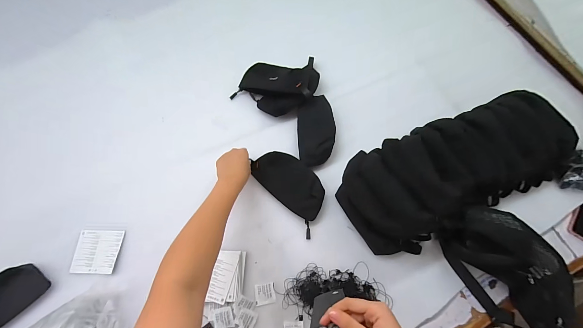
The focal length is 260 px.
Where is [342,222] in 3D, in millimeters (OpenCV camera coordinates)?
(116, 134, 583)

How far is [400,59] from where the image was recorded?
832 mm

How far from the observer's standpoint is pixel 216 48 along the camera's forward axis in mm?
804

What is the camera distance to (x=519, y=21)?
0.743 m

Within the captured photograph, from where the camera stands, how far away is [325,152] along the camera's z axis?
2.041 ft

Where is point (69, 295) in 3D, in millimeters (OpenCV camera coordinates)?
(-458, 271, 526)

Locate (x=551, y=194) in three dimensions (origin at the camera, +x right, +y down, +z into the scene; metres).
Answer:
(0.595, 0.070, 0.592)

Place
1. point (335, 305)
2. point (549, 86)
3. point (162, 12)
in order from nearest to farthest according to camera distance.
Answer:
point (335, 305)
point (549, 86)
point (162, 12)

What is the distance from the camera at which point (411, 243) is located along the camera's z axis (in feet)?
1.824

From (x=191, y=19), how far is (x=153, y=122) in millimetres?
413

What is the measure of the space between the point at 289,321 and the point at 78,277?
1.516ft

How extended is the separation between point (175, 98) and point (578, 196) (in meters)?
1.013

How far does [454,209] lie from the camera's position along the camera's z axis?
488mm

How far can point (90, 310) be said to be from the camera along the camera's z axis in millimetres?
485

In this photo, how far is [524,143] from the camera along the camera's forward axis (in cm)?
54.3

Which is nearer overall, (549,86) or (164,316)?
(164,316)

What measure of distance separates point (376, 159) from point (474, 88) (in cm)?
48.2

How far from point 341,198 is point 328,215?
4.9 cm

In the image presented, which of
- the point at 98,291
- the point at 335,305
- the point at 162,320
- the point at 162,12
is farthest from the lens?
the point at 162,12

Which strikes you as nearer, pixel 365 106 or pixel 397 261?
pixel 397 261

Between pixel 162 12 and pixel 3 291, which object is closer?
pixel 3 291

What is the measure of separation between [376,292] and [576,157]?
1.828ft

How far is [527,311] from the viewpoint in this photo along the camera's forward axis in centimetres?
50.2
